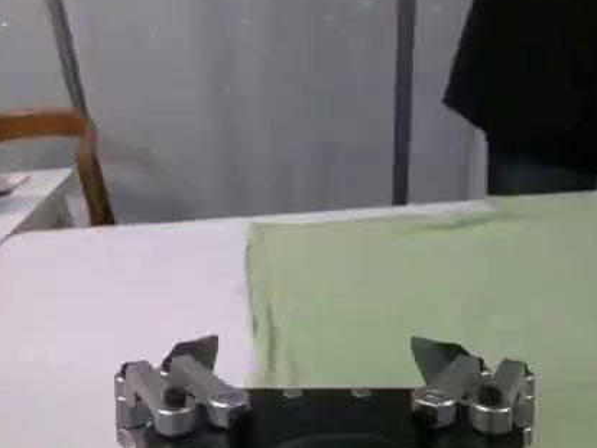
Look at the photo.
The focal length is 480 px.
The depth of the cloth at pixel (490, 304) is 0.5 metres.
In camera coordinates, pixel (263, 87) has a depth of 1.8 metres.
Of pixel (155, 292) and pixel (389, 45), the more remote from the camera is pixel (389, 45).
From where the picture was taken, pixel (366, 32) is about 1.8 metres away.
The Euclidean distance from the cloth at pixel (490, 304) to pixel (7, 91) measures 1.9 metres.
